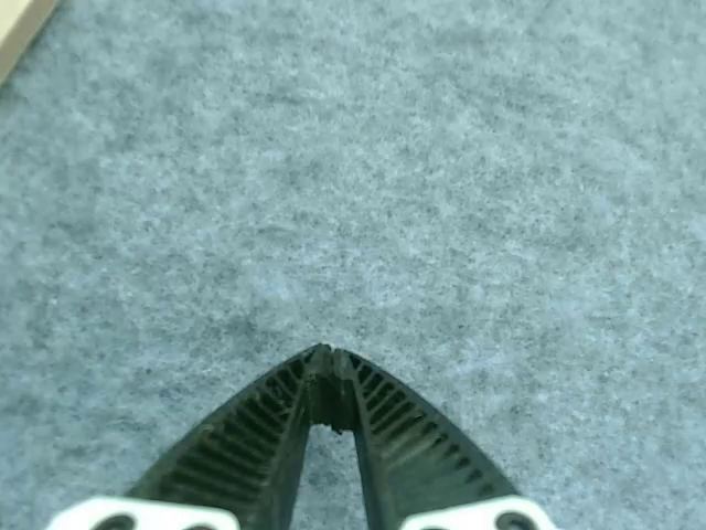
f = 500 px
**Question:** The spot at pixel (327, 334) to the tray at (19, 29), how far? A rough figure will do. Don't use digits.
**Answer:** Eleven centimetres.

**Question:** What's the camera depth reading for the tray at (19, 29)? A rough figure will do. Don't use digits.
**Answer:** Thirteen centimetres.

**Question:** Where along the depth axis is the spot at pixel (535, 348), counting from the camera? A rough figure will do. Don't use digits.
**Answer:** Fifteen centimetres.

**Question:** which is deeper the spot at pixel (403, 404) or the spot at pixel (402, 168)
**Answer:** The spot at pixel (402, 168).

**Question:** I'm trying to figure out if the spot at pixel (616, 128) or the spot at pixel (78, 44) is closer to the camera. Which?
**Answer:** The spot at pixel (78, 44).

